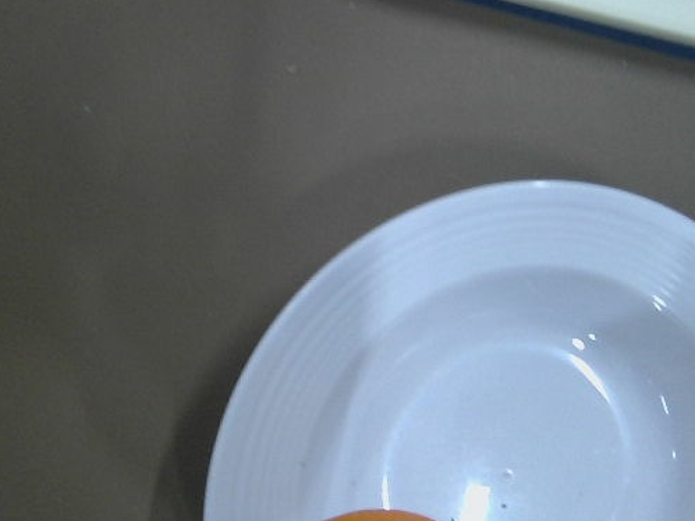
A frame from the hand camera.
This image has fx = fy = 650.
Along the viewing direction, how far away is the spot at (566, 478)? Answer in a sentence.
The spot at (566, 478) sits 25.1 centimeters from the camera.
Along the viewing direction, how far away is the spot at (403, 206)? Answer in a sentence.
The spot at (403, 206) sits 24.5 centimeters from the camera.
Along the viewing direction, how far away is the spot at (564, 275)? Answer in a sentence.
The spot at (564, 275) sits 22.7 centimeters from the camera.
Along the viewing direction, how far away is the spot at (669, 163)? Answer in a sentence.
The spot at (669, 163) sits 26.4 centimeters from the camera.
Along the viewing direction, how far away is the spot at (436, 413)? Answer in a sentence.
The spot at (436, 413) sits 23.9 centimeters from the camera.
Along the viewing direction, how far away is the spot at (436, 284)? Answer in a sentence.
The spot at (436, 284) sits 21.8 centimeters from the camera.
